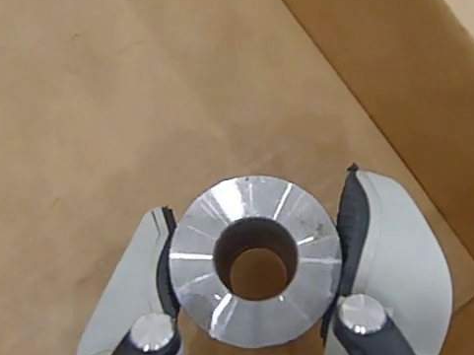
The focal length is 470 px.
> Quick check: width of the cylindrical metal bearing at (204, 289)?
41 mm
